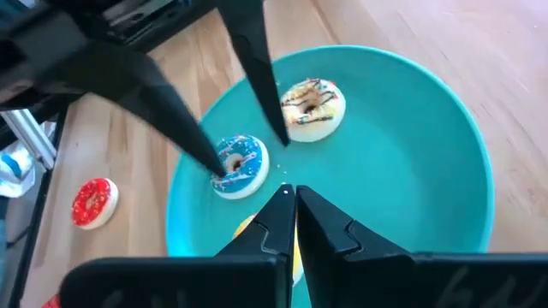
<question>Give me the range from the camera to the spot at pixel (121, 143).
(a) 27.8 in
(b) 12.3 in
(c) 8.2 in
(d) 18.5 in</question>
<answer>b</answer>
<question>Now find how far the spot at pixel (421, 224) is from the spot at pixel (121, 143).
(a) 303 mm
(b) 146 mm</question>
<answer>a</answer>
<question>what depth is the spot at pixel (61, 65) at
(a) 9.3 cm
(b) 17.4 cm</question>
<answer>a</answer>
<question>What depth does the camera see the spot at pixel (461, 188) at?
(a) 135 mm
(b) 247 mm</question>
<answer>a</answer>
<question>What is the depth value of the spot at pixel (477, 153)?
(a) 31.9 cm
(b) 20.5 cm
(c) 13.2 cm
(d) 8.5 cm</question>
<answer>c</answer>
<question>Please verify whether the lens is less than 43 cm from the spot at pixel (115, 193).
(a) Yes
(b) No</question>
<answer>a</answer>
